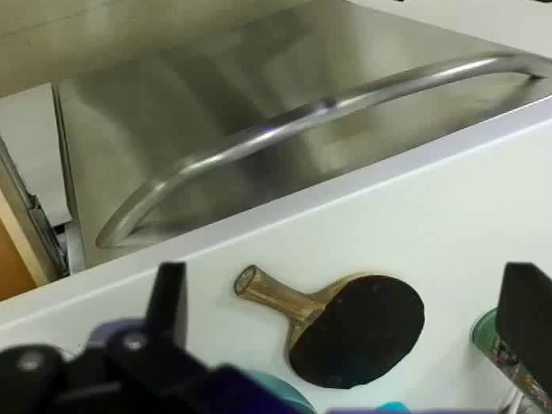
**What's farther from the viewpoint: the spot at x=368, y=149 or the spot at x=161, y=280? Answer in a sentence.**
Between the spot at x=368, y=149 and the spot at x=161, y=280, the more distant from the lens is the spot at x=368, y=149.

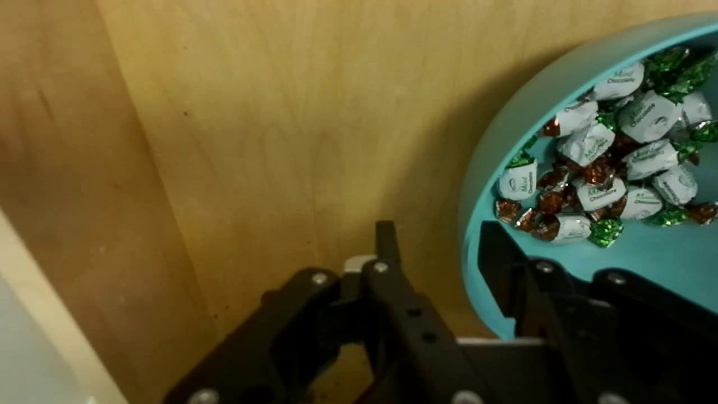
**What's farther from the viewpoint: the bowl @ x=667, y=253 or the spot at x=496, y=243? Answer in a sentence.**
Between the bowl @ x=667, y=253 and the spot at x=496, y=243, the more distant from the lens is the bowl @ x=667, y=253.

